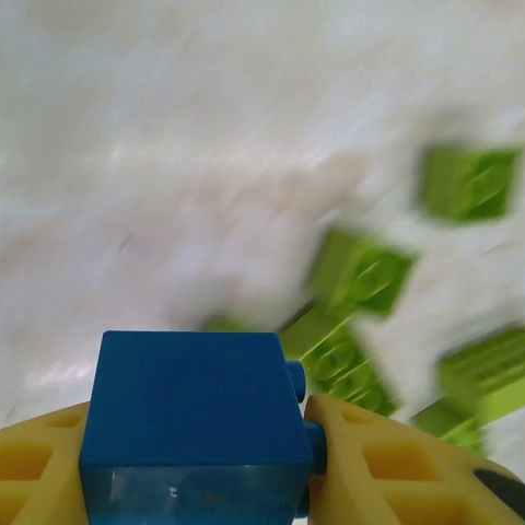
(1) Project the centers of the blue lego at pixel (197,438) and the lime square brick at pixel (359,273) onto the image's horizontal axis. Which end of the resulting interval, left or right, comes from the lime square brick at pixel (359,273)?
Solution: right
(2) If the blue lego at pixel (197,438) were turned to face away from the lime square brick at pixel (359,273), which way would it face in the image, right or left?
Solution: left
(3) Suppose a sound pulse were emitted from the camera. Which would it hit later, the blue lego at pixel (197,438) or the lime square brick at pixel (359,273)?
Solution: the lime square brick
